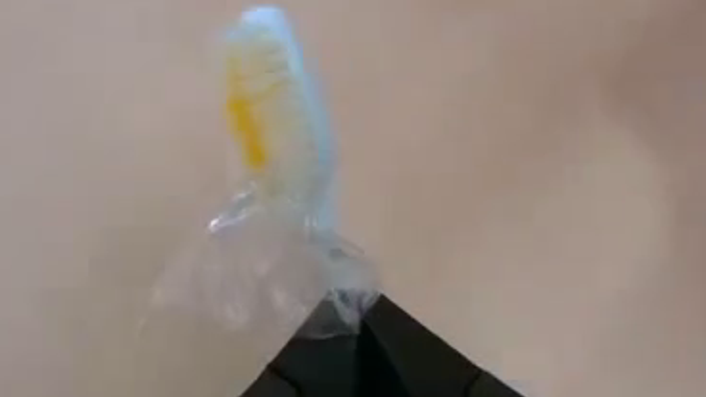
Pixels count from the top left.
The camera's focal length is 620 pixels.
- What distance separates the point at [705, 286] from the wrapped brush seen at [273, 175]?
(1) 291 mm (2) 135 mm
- (2) 135 mm
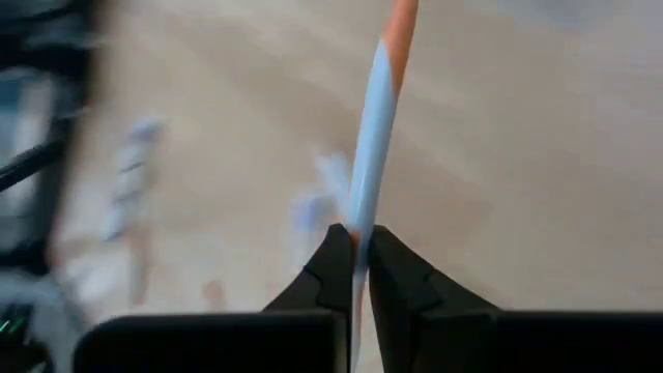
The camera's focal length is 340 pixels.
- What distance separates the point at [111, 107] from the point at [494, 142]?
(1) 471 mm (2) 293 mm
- (1) 471 mm
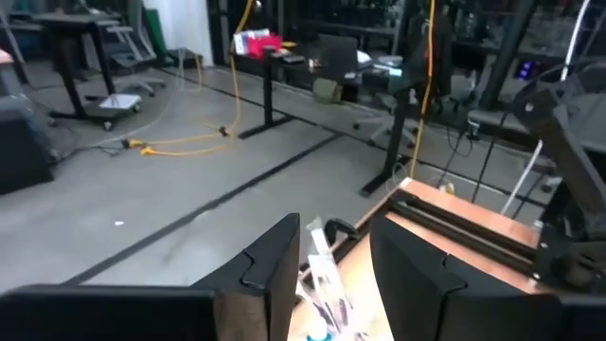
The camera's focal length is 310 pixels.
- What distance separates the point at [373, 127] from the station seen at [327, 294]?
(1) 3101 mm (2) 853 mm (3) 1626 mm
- (1) 3101 mm
